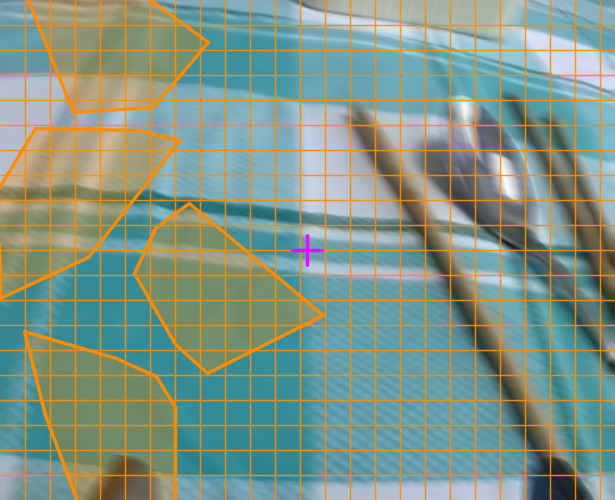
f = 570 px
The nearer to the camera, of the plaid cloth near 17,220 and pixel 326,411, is pixel 326,411.
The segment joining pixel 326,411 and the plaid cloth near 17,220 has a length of 11.6 centimetres.
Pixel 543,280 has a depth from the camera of 19.6 centimetres.
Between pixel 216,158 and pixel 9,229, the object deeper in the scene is pixel 216,158.
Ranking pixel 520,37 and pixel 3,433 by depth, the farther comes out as pixel 520,37.
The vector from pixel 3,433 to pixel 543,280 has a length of 18.0 centimetres.
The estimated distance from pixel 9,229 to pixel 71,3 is 18.9 centimetres.
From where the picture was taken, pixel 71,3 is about 29.2 centimetres away.
